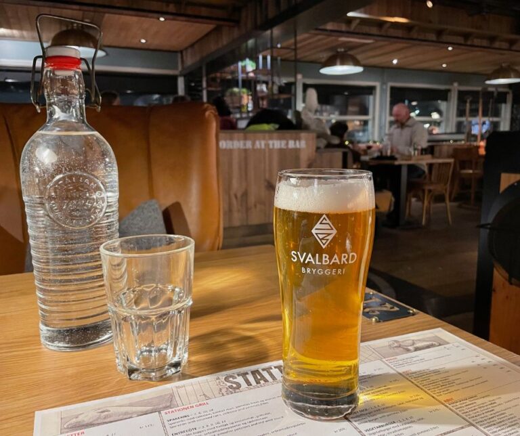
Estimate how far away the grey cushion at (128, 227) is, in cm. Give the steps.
Edge pixels: (25, 254), (163, 214)
Real span: about 37.9 cm
Apparent span = sqrt((163 - 25)^2 + (254 - 214)^2) = 144 px
Focal length: about 430 px
Depth = focal length * real span / apparent span = 430 * 37.9 / 144 = 113.2 cm
